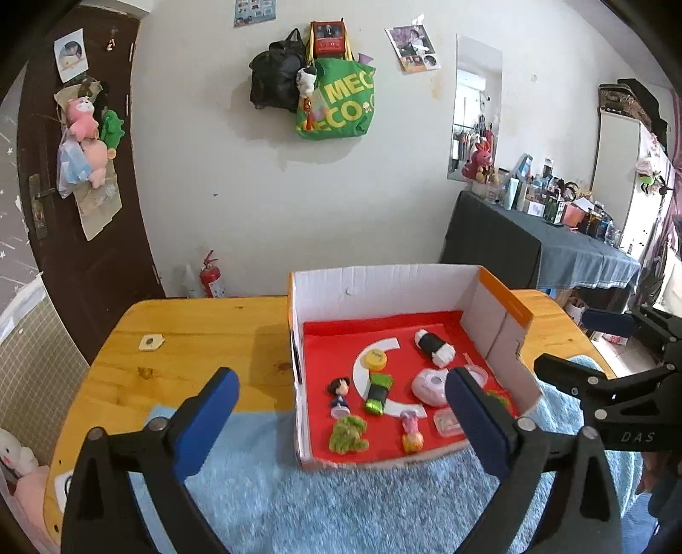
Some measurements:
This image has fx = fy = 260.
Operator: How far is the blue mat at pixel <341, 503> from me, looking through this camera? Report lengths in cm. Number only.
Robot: 19.1
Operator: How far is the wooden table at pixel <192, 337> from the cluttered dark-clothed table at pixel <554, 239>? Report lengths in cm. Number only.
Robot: 118.3
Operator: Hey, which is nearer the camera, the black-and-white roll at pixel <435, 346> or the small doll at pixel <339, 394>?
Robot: small doll
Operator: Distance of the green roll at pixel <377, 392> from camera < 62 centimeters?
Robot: Yes.
